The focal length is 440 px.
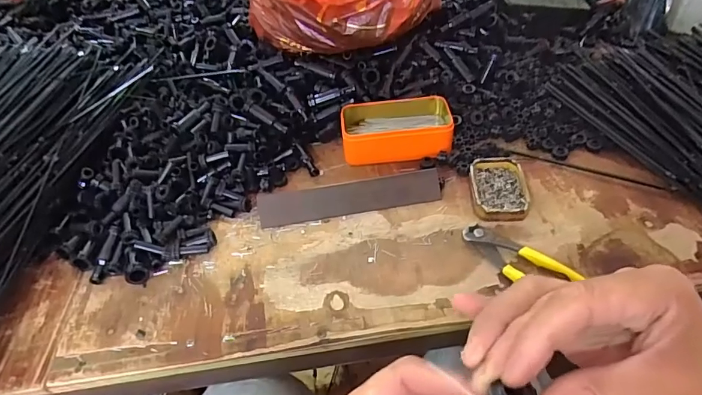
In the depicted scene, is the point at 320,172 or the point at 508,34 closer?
the point at 320,172

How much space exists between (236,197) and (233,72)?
226 millimetres

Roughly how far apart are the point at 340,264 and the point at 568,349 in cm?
28.3

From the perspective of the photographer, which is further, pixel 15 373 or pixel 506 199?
pixel 506 199

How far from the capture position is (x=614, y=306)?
18.4cm

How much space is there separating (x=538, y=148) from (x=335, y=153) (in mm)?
267

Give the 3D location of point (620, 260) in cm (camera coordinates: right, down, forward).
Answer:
(27.6, 6.4, 45.6)

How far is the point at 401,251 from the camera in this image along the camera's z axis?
490 millimetres

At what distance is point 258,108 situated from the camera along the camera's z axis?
1.926ft

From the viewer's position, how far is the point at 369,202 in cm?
53.4

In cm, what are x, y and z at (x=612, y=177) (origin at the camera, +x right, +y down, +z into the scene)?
(31.3, -2.4, 53.2)

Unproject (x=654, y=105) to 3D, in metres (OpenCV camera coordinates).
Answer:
(0.374, -0.113, 0.547)

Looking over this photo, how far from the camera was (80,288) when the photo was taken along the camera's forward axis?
0.480 meters

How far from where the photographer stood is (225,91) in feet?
2.099

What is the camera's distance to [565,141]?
57.2 centimetres

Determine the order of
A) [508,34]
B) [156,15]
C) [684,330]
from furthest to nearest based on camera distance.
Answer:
[156,15], [508,34], [684,330]

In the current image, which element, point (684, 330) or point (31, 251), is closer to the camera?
point (684, 330)

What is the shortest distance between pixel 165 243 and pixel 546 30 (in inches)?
26.73

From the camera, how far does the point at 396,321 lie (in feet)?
1.421

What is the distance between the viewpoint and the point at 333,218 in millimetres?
529

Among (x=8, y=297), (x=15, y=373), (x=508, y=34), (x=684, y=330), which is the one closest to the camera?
(x=684, y=330)

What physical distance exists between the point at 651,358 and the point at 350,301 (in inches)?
11.71

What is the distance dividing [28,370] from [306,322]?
263 mm
